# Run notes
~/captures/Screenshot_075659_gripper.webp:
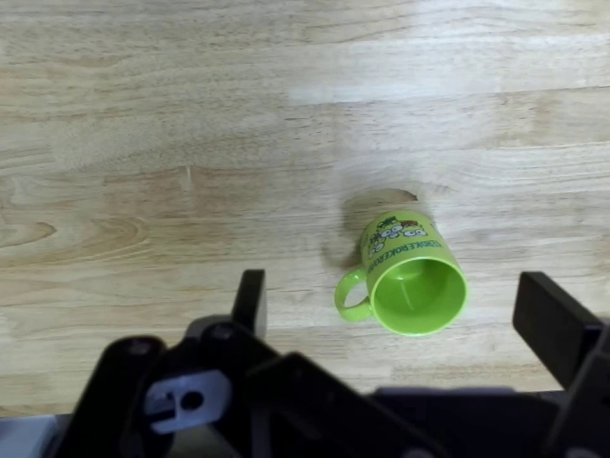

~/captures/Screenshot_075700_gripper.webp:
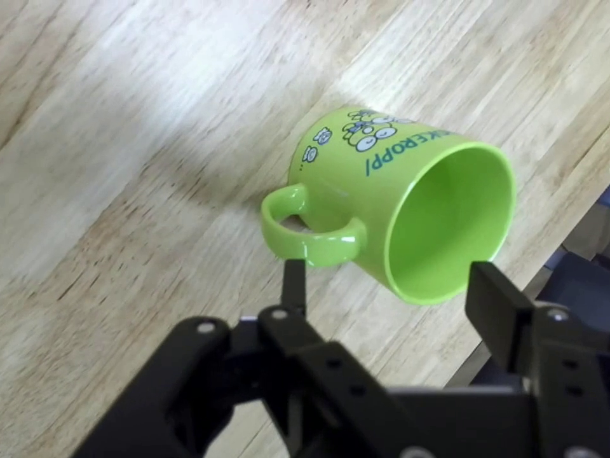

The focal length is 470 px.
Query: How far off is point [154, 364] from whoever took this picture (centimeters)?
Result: 10.2 cm
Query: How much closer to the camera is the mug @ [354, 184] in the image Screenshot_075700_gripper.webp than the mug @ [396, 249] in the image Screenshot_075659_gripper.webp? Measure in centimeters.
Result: 18.8 cm
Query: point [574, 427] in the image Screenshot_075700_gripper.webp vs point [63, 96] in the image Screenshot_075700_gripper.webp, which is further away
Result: point [63, 96] in the image Screenshot_075700_gripper.webp
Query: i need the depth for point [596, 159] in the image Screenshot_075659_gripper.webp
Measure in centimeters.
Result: 45.0 cm
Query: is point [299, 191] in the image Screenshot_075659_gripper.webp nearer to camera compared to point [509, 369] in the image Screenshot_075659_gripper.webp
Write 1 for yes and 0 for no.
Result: 1
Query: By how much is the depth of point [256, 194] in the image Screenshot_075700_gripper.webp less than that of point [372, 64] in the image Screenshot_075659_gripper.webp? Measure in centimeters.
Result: 13.7 cm
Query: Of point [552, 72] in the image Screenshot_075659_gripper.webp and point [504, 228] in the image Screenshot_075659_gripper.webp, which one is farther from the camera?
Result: point [504, 228] in the image Screenshot_075659_gripper.webp
